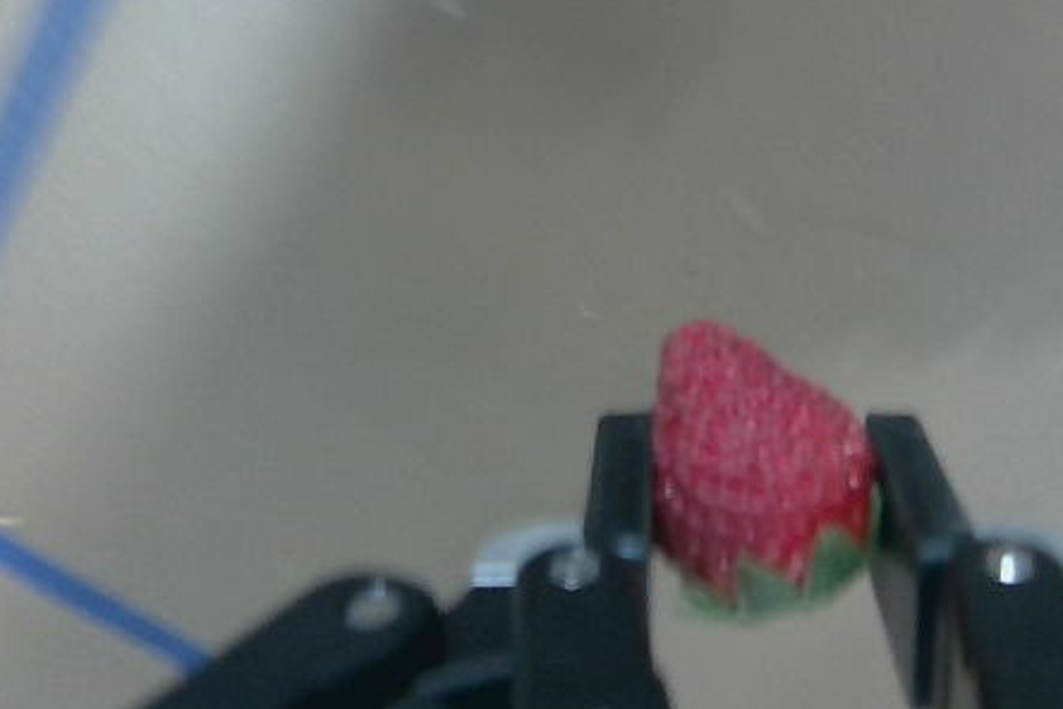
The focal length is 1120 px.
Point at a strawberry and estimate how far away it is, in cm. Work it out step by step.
Position in the image: (757, 458)
Endpoints: (767, 353), (767, 614)
Span in pixels = 614 − 353 = 261 px
Real span ≈ 3.3 cm
Depth = focal length × real span / span in pixels = 1120 × 3.3 / 261 = 14.2 cm
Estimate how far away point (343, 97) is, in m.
0.20
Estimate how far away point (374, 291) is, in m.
0.21
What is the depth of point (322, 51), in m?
0.20
